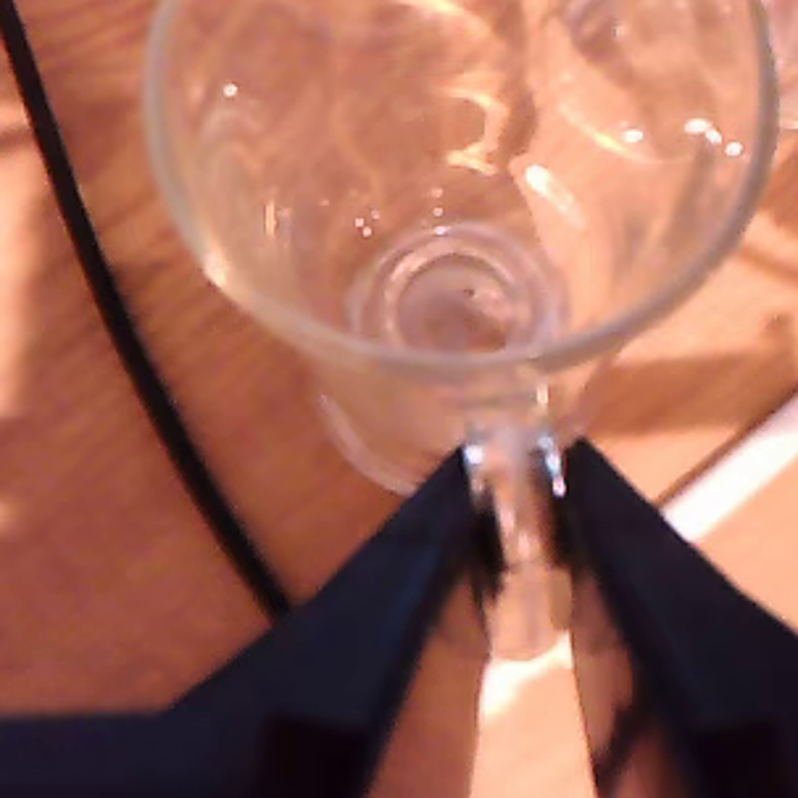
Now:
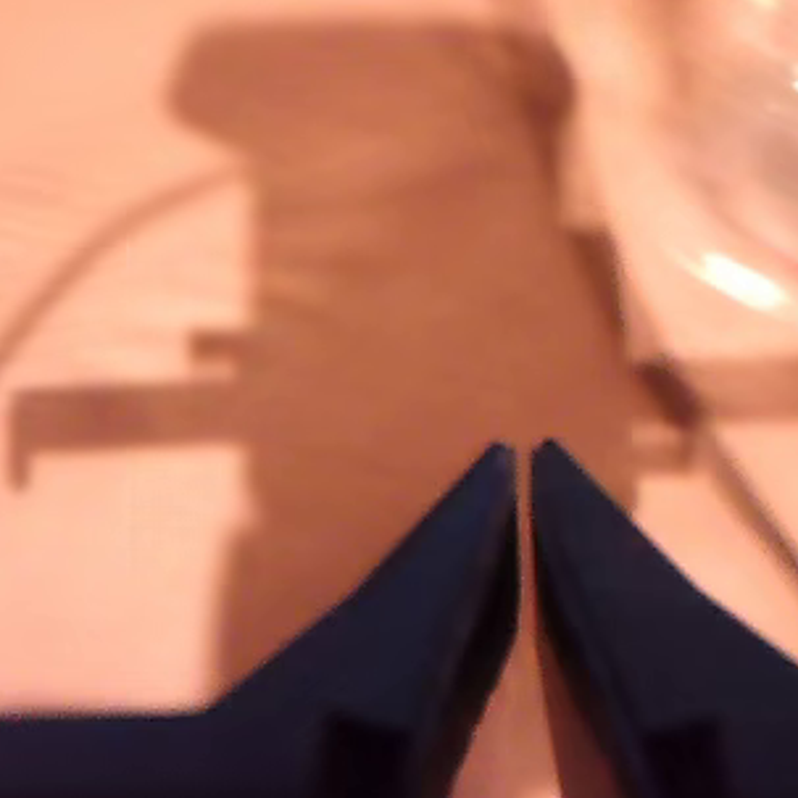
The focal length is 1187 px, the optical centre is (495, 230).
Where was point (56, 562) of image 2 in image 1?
out of view
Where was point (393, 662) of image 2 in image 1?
on the gripper
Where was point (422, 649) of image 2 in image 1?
on the gripper
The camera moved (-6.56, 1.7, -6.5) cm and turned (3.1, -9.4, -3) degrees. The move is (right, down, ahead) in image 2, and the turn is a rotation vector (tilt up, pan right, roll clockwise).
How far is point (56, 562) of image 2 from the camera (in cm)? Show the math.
Same point in image 1: out of view, so can't triangulate
Estimated depth ~ 26.5 cm
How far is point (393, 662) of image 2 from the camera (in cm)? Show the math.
Same point in image 1: it moves with the camera, so can't triangulate
Estimated depth ~ 8.6 cm
